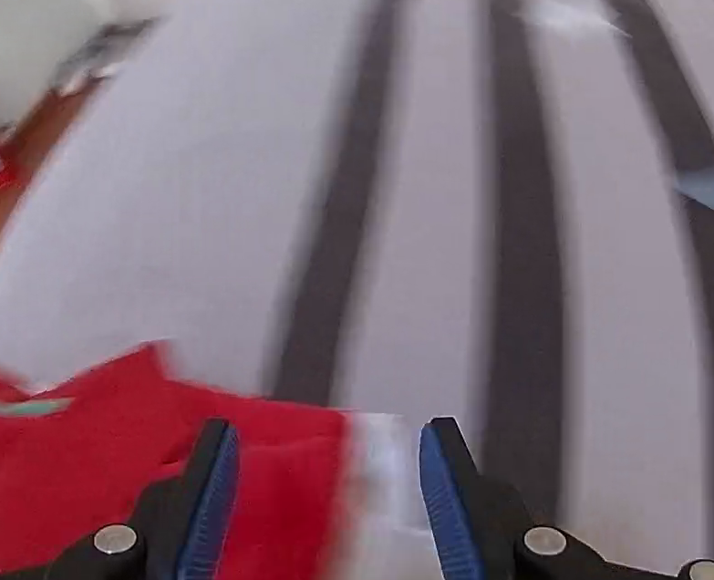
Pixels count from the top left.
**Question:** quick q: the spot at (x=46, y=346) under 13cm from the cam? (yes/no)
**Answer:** No.

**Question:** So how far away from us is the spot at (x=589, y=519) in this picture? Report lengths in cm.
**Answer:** 18.3

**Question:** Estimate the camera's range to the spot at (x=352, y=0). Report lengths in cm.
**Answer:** 47.1

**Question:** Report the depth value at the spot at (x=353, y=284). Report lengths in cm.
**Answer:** 27.9

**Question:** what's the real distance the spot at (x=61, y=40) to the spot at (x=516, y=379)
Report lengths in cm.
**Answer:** 205.9

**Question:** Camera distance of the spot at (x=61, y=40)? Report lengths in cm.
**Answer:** 168.1

